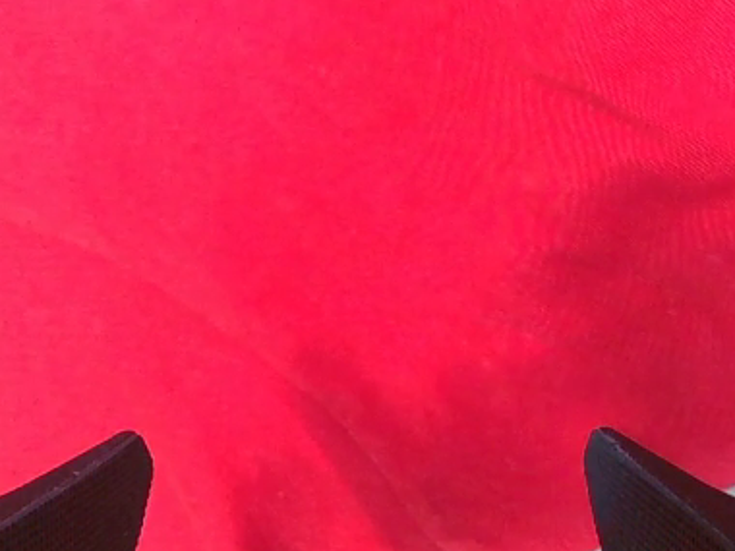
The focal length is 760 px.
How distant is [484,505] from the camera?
0.579ft

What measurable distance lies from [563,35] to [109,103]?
0.101 metres

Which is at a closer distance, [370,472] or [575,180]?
[575,180]

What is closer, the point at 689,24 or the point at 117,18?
the point at 689,24

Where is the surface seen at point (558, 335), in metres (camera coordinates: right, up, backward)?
(0.041, -0.013, -0.161)

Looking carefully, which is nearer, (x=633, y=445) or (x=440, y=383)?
(x=633, y=445)

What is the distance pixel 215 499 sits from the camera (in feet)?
0.657

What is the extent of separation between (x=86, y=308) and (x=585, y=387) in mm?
125

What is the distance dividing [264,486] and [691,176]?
4.93 inches

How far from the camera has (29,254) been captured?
19.7 centimetres

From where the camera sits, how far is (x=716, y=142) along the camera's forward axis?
142 mm

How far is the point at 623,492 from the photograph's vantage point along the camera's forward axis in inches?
4.83

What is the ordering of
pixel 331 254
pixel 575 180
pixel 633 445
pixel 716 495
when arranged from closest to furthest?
1. pixel 716 495
2. pixel 633 445
3. pixel 575 180
4. pixel 331 254

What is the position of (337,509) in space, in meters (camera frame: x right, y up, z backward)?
(-0.008, -0.060, -0.190)

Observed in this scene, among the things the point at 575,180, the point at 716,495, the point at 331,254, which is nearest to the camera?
the point at 716,495

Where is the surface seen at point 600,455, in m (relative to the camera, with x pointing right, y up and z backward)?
(0.043, -0.034, -0.138)

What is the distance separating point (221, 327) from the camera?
0.608ft

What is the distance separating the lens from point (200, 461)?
19.9 cm

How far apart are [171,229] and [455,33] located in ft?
0.260

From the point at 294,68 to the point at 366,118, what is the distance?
0.018 meters

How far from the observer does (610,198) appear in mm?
150

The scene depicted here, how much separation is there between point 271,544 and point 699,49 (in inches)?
6.05

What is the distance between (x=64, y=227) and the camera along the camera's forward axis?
0.191m
